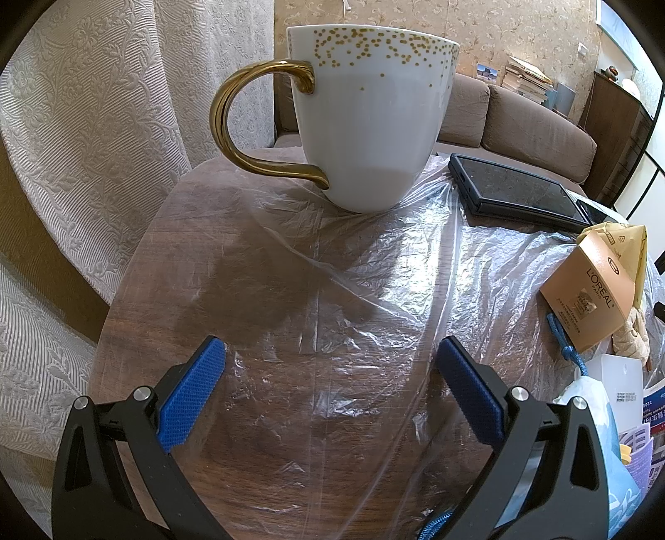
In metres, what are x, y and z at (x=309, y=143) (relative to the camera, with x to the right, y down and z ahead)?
(-0.010, -0.065, 0.118)

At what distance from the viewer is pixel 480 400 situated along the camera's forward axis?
0.067 metres

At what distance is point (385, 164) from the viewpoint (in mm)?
118

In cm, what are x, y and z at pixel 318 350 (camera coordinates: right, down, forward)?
(-0.5, 3.5, 11.0)

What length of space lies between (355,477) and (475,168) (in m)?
0.226

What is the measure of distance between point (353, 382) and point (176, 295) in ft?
0.348

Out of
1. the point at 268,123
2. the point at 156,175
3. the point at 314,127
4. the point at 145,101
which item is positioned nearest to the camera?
the point at 314,127

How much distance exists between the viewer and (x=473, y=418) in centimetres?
6.8

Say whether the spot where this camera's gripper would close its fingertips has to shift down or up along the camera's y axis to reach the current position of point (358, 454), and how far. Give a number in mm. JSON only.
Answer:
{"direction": "down", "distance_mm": 40}

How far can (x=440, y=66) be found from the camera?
0.242ft

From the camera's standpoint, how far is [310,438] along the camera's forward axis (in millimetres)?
88

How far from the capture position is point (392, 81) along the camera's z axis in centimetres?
7.8

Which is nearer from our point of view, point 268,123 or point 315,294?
point 315,294

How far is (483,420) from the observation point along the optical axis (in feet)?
0.202

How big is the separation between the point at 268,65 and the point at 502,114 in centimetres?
129.0

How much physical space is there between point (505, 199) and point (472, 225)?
41mm

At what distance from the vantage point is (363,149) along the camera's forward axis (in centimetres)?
10.9

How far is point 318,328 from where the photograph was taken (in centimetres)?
11.7

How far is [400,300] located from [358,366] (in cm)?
3.9

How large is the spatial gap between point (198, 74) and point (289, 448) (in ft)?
1.798

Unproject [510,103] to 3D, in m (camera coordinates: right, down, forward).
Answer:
(0.837, -0.776, 0.764)

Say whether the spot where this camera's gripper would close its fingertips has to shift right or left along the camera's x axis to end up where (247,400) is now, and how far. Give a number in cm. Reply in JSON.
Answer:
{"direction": "left", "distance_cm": 3.5}

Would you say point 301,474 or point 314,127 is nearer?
point 301,474

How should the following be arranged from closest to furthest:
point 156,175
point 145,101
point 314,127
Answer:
1. point 314,127
2. point 145,101
3. point 156,175

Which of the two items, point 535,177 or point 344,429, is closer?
point 344,429

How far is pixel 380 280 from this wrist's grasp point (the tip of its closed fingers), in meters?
0.040

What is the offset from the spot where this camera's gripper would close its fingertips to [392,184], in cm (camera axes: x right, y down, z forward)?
(3.5, -8.3, 0.2)
